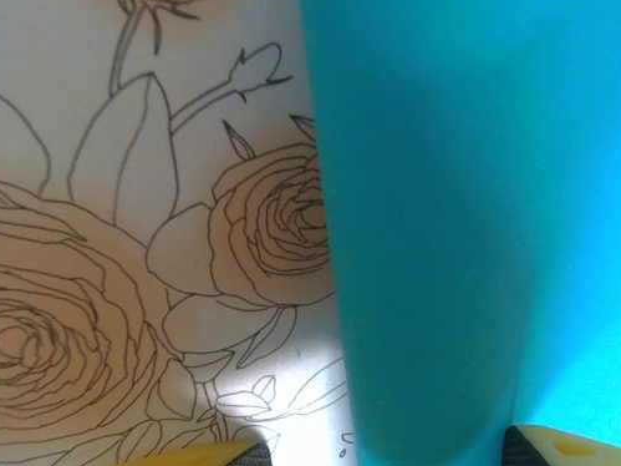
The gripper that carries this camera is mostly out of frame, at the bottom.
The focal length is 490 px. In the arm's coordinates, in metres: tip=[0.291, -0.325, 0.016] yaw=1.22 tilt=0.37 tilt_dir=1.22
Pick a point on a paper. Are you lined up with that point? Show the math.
Paper: at (515, 194)
Going straight down, the gripper lands at: (376, 442)
Gap right in the image ≈ 0.024 m
Gap up in the image ≈ 0.047 m
Image right, in the arm's axes = (cos(yaw), sin(yaw)) = (cos(1.22), sin(1.22)) = (0.344, 0.939)
Image up, in the arm's axes = (-sin(yaw), cos(yaw)) = (-0.939, 0.344)
Move = gap right × image right + gap up × image up = 0.024 × (0.344, 0.939) + 0.047 × (-0.939, 0.344) = (-0.036, 0.039) m
Target = tip + move = (0.291, -0.325) + (-0.036, 0.039) = (0.255, -0.286) m
Distance to move = √((-0.036)² + 0.039²) = 0.053 m
Lined up (within 0.02 m)? 0.053 ≥ 0.02, so no
